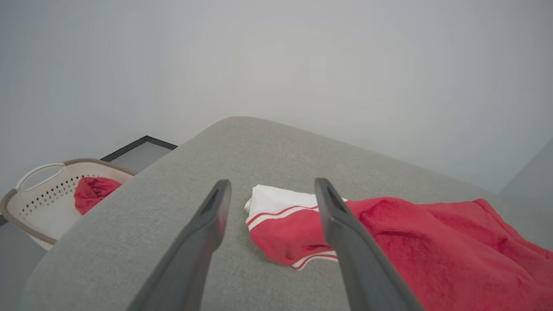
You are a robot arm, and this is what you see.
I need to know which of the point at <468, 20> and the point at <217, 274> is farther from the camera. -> The point at <468, 20>.
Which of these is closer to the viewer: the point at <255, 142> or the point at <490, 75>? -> The point at <255, 142>.
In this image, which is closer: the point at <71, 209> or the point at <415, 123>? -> The point at <71, 209>.
